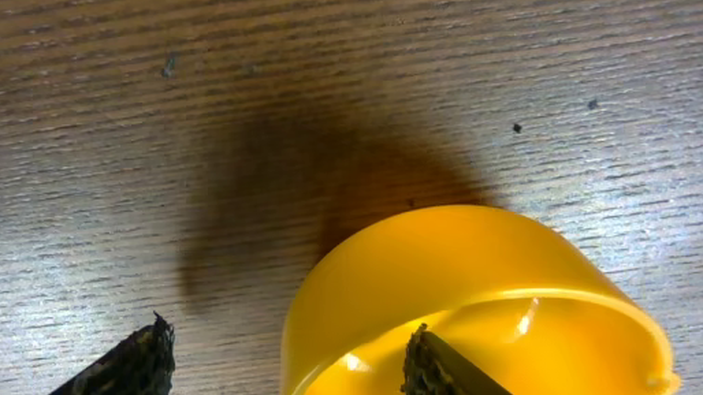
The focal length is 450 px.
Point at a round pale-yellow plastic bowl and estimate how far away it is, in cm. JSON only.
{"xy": [464, 269], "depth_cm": 6.1}
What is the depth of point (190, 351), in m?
0.11
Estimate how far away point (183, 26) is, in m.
0.08
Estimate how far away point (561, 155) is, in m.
0.09
